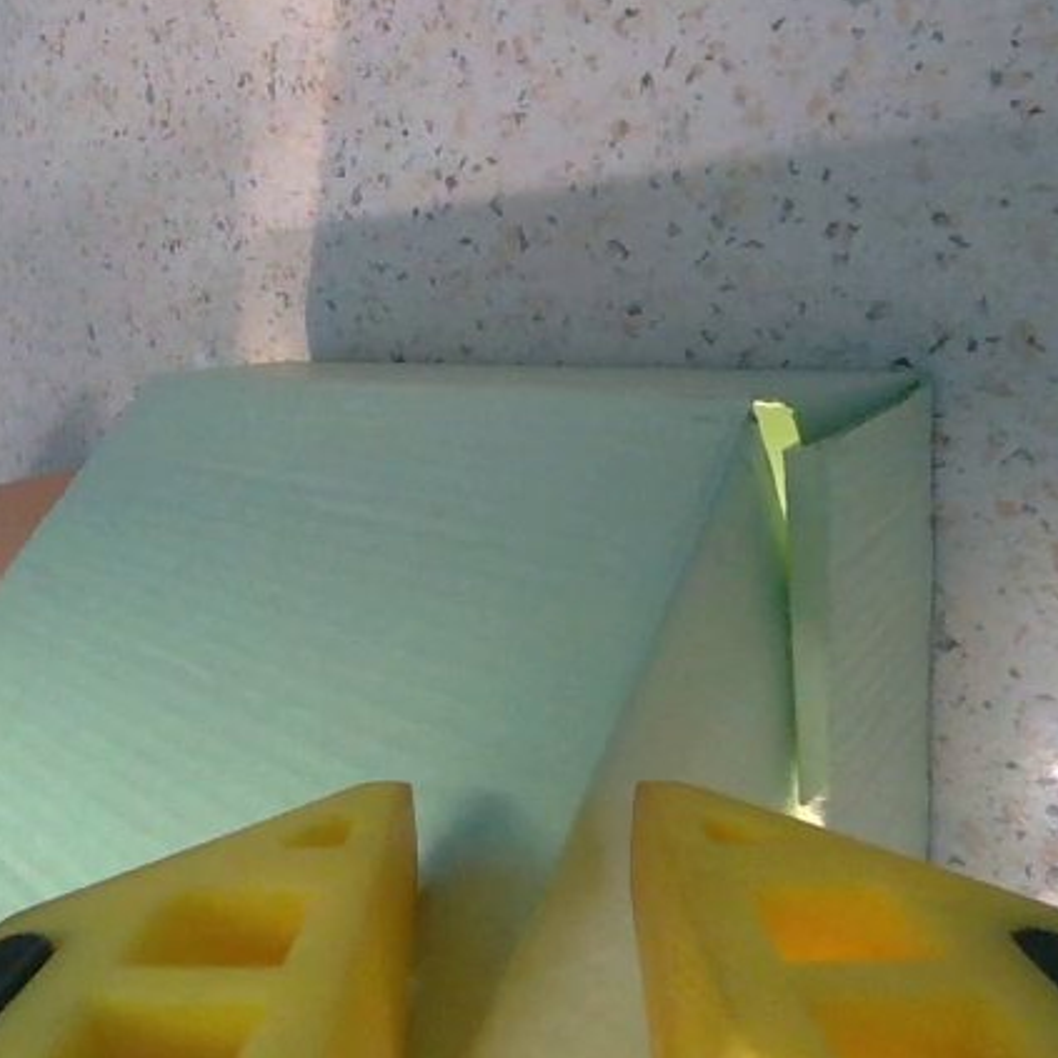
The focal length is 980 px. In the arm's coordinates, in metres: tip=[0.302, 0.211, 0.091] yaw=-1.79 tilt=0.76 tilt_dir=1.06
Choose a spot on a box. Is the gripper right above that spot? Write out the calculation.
Box: pixel (513, 591)
Where the gripper would land: (523, 833)
Gap right in the picture ≈ -0.018 m
Gap up in the picture ≈ 0.015 m
Picture right, in the arm's axes = (cos(yaw), sin(yaw)) = (cos(-1.79), sin(-1.79)) = (-0.217, -0.976)
Picture up, in the arm's axes = (-sin(yaw), cos(yaw)) = (0.976, -0.217)
Move = gap right × picture right + gap up × picture up = -0.018 × (-0.217, -0.976) + 0.015 × (0.976, -0.217) = (0.019, 0.014) m
Target = tip + move = (0.302, 0.211) + (0.019, 0.014) = (0.321, 0.225) m
Length of the move = √(0.019² + 0.014²) = 0.024 m
Lined up (within 0.02 m)? 0.024 ≥ 0.02, so no
